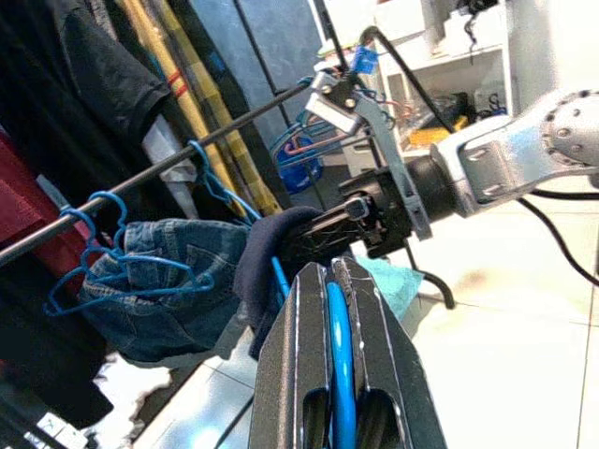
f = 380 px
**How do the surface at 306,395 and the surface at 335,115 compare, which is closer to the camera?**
the surface at 306,395

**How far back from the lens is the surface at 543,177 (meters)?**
approx. 0.235 meters

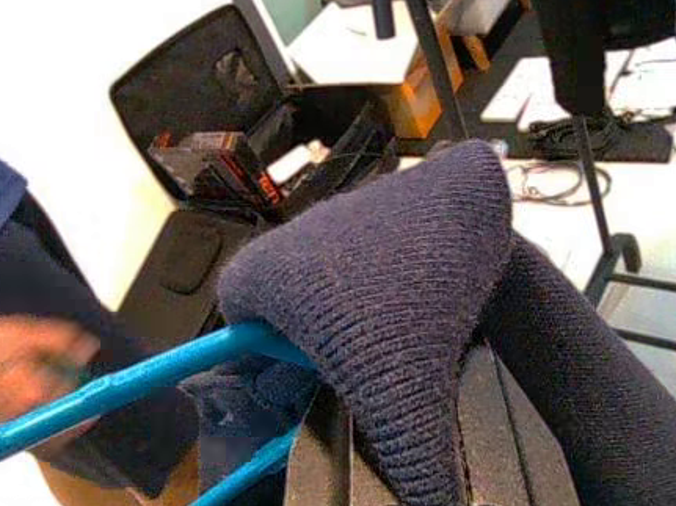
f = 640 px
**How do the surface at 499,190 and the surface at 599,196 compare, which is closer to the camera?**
the surface at 499,190

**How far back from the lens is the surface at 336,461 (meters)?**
approx. 0.071 meters

